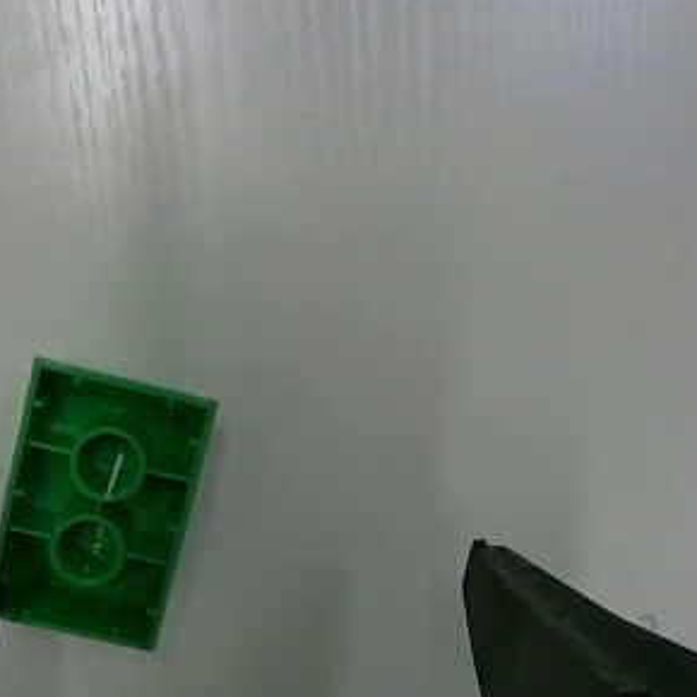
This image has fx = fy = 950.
how long the green lego is?
(A) 46 millimeters
(B) 88 millimeters
(C) 168 millimeters

(A) 46 millimeters

How far away from the viewer does the green lego sit?
(A) 295 millimeters
(B) 164 millimeters

(B) 164 millimeters

Quick check: the green lego wider than 20 millimeters?
(A) Yes
(B) No

(A) Yes

